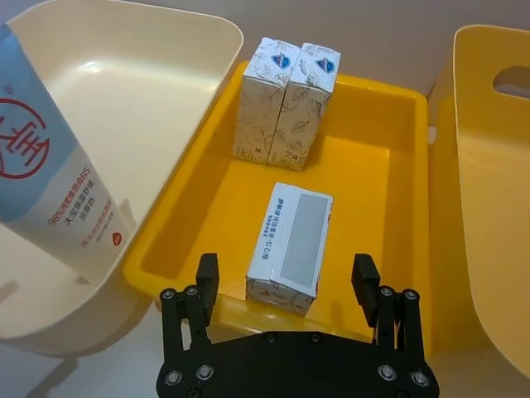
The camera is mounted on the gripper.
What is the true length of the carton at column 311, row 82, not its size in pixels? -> about 11.0 cm
